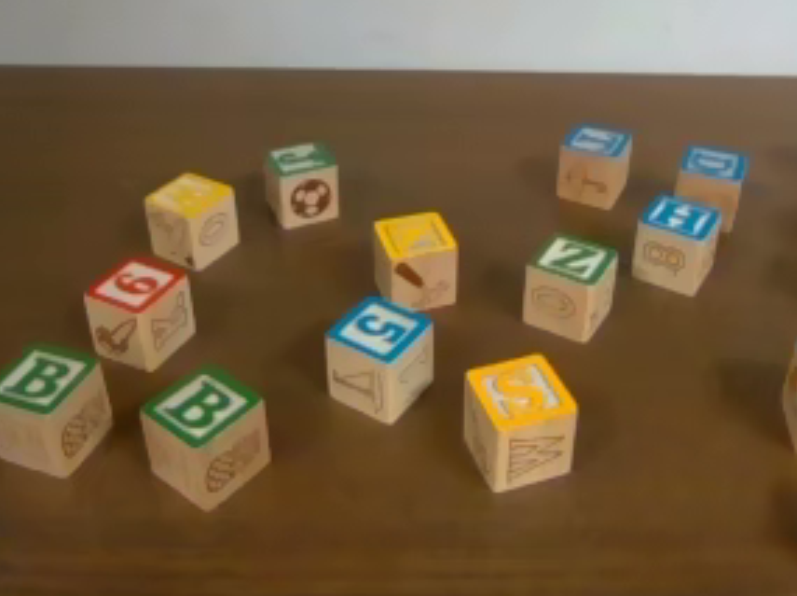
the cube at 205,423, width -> 4.5 centimetres
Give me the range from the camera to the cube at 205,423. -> 29.8 centimetres
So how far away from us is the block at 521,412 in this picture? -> 30.2 centimetres
